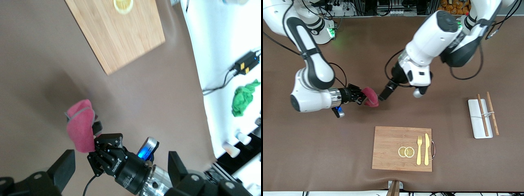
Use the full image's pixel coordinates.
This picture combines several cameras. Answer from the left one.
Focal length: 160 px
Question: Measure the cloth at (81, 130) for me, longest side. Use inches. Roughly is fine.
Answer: Approximately 5 inches.

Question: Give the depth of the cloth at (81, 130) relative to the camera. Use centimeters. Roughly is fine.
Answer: Approximately 36 centimeters.

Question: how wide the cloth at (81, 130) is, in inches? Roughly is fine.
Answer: Somewhere near 3 inches.

